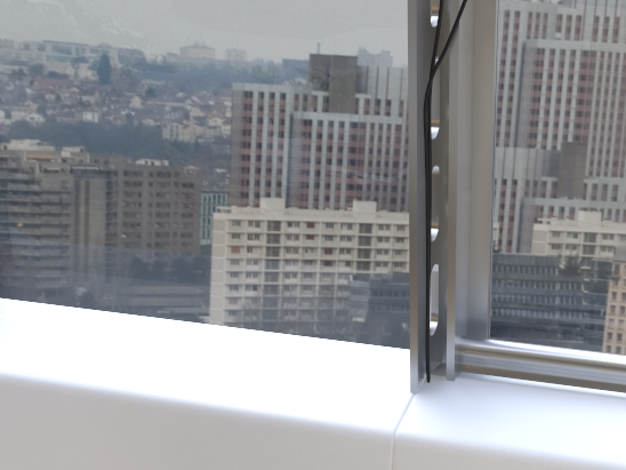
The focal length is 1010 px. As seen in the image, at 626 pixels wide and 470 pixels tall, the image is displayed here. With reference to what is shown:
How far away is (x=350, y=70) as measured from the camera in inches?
116

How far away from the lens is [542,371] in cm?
287

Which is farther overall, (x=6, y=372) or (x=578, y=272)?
(x=6, y=372)

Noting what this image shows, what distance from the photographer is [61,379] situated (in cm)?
306

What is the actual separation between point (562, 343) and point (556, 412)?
0.32 metres

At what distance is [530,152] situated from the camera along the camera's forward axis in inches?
111

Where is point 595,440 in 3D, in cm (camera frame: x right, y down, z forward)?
(74, 54, 259)

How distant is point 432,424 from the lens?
2.71 metres

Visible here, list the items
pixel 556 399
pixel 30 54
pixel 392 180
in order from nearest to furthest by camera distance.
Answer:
pixel 556 399 < pixel 392 180 < pixel 30 54

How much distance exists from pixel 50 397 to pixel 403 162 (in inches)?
49.9

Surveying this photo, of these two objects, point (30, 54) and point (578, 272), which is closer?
point (578, 272)

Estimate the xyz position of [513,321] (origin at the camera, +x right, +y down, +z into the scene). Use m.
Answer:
(0.61, 0.26, 3.03)

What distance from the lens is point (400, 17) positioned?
283 centimetres

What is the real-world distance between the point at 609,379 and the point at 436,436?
54cm

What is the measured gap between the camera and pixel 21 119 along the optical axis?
11.2ft

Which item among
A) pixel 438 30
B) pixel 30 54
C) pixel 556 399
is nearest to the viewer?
pixel 438 30

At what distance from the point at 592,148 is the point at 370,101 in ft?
2.10

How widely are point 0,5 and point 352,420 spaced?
1.71m

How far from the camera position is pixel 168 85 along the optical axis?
3162 mm

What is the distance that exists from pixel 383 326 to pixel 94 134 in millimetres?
1114

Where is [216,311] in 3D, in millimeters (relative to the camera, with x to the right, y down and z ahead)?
(-323, 258, 3405)

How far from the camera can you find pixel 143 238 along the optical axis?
340 cm

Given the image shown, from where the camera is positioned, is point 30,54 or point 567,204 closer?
point 567,204
